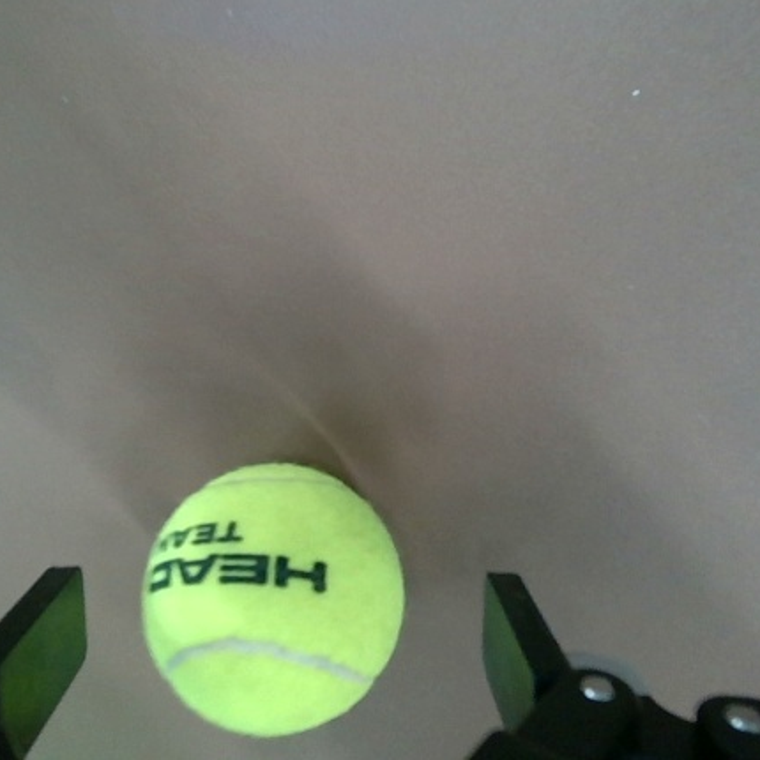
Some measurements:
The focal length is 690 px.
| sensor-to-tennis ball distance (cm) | 15 |
